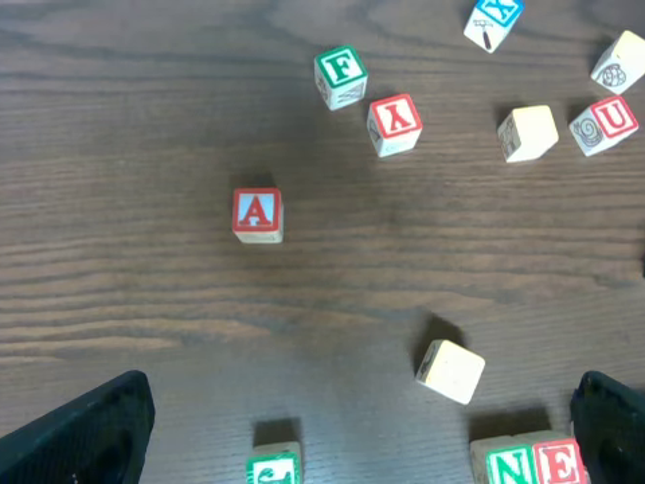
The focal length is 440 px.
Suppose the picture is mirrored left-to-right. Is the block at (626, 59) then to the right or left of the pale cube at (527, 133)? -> Left.
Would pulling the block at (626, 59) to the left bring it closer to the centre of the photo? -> Yes.
